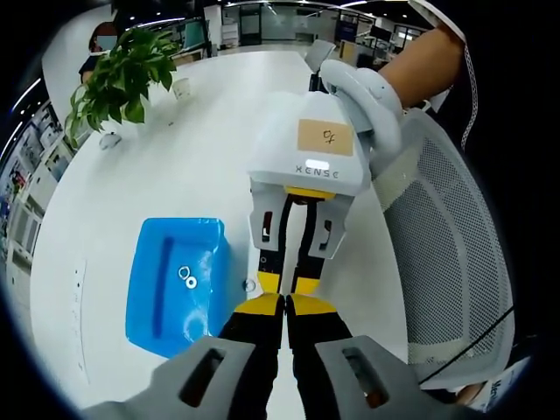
[request] What's the distance from my viewpoint to the spot at pixel (182,286)? [m]
[reply] 0.204
[request] Could you estimate how far the spot at pixel (397,261) is from the camera? [m]
[reply] 0.287
[request] If you measured from the camera, how much farther would the spot at pixel (276,283) be than the spot at pixel (395,127)? [m]
[reply] 0.086
[request] Estimate the depth separation of the spot at pixel (407,124) relative to the spot at pixel (325,254). [m]
[reply] 0.085
[request] What's the 3D distance the spot at pixel (395,127) to the spot at pixel (322,205)? [m]
[reply] 0.088
[request] Range to the spot at pixel (322,205)? [m]
[reply] 0.150
